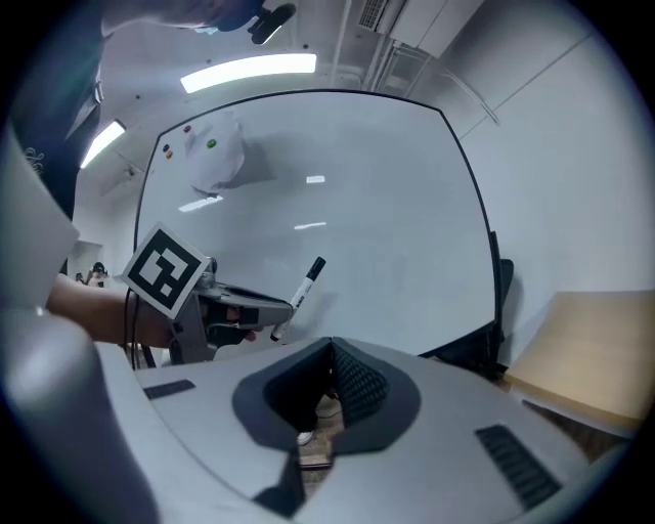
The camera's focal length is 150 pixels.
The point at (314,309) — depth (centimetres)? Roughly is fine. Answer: Looks like 34 centimetres.
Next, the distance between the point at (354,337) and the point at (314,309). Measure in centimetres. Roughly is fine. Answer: My estimate is 11 centimetres.
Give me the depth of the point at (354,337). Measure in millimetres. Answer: I'd estimate 339 millimetres.
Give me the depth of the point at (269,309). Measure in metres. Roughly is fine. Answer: Estimated at 0.17 metres.
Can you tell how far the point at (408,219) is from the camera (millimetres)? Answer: Its depth is about 369 millimetres.
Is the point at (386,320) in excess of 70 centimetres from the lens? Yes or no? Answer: no
